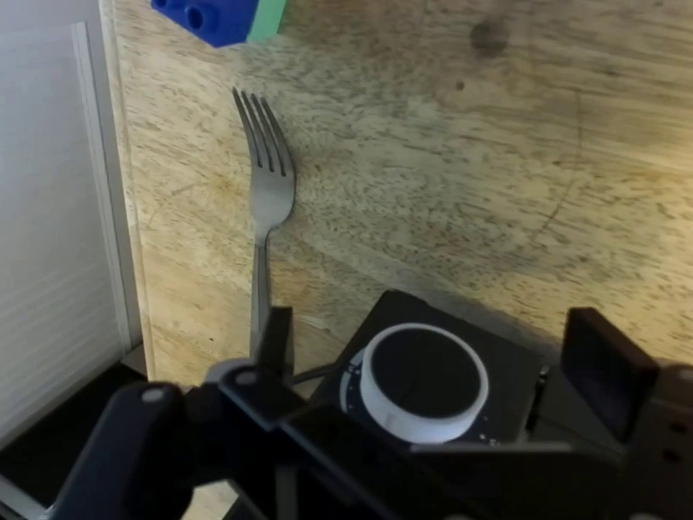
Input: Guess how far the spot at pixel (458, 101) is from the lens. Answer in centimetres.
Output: 20.5 centimetres.
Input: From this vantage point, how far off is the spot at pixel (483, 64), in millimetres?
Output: 194 millimetres.
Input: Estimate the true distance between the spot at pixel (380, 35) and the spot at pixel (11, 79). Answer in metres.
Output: 1.404 metres.
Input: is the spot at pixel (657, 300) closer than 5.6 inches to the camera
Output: No.
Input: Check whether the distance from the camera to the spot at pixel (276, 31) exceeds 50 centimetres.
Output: No.
